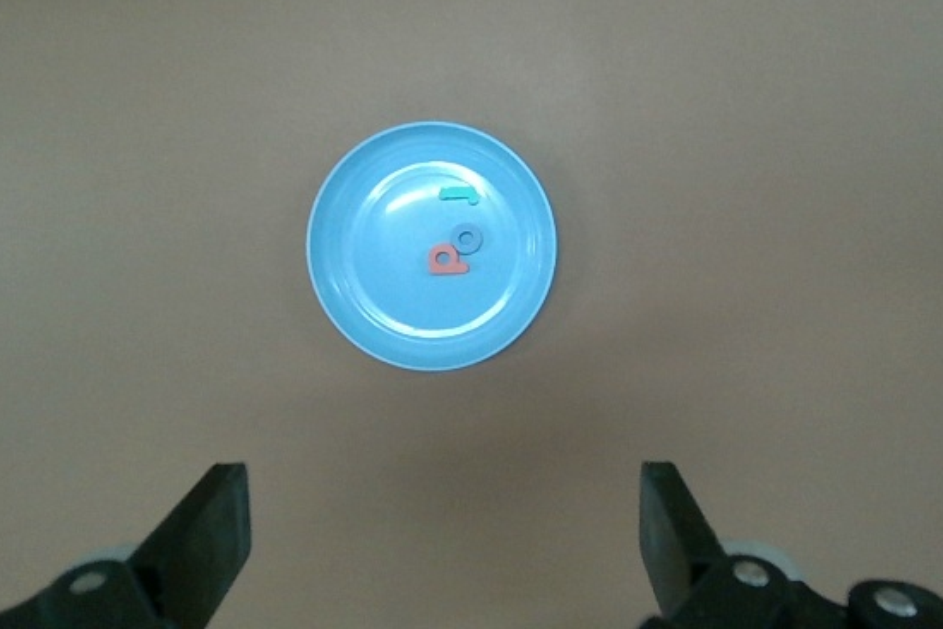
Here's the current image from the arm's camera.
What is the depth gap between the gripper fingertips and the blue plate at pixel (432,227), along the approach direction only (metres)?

around 0.381 metres

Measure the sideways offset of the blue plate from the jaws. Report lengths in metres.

0.036 metres left

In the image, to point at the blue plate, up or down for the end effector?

up

